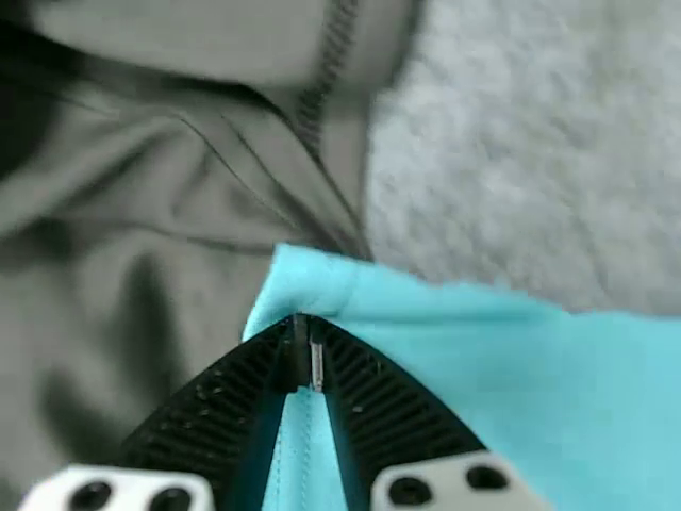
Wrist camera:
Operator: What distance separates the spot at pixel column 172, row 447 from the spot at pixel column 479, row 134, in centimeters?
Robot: around 10 cm
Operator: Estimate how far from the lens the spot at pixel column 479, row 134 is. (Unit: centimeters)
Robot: around 12 cm
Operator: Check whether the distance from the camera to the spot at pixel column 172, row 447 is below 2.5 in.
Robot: no
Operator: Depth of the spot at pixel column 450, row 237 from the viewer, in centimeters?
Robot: around 12 cm
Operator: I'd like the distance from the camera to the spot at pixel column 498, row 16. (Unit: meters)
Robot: around 0.12 m
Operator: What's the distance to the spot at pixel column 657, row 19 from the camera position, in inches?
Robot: around 5 in
